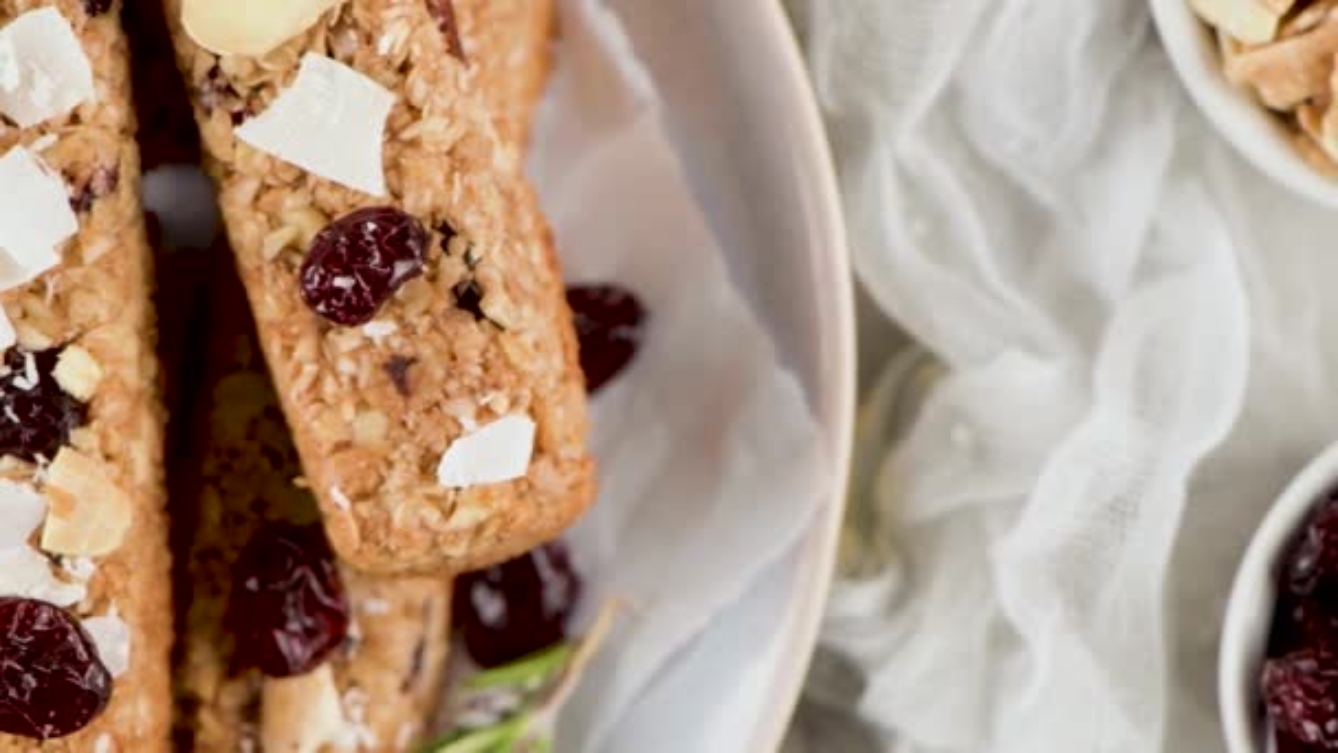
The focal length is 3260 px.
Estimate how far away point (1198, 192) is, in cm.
34.1
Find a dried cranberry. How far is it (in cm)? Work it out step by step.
Position in the image: (287, 602)
Edges: (282, 677), (291, 525)
Size in pixels = sqrt((291 - 282)**2 + (677 - 525)**2) = 152 px
True size ~ 1.5 cm
Depth = focal length * true size / size in pixels = 3260 * 1.5 / 152 = 32.2 cm
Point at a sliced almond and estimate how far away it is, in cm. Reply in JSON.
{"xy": [84, 507], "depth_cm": 28.9}
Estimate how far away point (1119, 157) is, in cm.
33.9
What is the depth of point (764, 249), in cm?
32.7
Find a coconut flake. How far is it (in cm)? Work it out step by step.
Position in the image: (326, 124)
Edges: (271, 104), (381, 146)
Size in pixels = sqrt((381 - 271)**2 + (146 - 104)**2) = 118 px
True size ~ 1.0 cm
Depth = focal length * true size / size in pixels = 3260 * 1.0 / 118 = 27.6 cm
